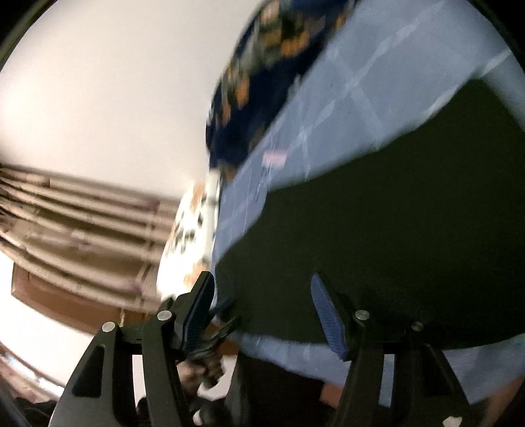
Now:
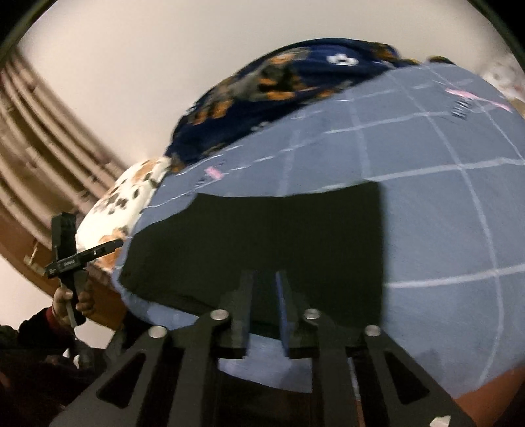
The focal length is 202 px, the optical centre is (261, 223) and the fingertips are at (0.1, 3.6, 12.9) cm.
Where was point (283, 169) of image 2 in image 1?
[360, 112]
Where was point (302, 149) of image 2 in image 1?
[366, 79]
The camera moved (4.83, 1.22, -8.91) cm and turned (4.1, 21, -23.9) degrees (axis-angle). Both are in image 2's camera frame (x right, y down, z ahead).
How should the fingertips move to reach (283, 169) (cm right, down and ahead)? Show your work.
Same point in image 1: (360, 112)
Lens distortion: too large to triangulate
Depth by eye ≈ 31.8 cm
Right of the camera = (x - centre x) * depth / focal length = (283 - 261) * 31.8 / 202 = 3.5 cm
Down from the camera = (y - centre y) * depth / focal length = (169 - 223) * 31.8 / 202 = -8.5 cm
From the fingertips = (right, down, depth) - fingertips = (3.5, -8.5, 31.8) - (0.1, 3.6, 12.9) = (3.4, -12.1, 18.9) cm
Would closing now pinch that exact spot? no
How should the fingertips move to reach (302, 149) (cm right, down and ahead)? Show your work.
Same point in image 1: (366, 79)
Lens distortion: too large to triangulate
Depth by eye ≈ 32.3 cm
Right of the camera ≈ 7.0 cm
Down from the camera ≈ -12.5 cm
From the fingertips = (right, down, depth) - fingertips = (7.0, -12.5, 32.3) - (0.1, 3.6, 12.9) = (6.9, -16.1, 19.4) cm
Would closing now pinch that exact spot? no
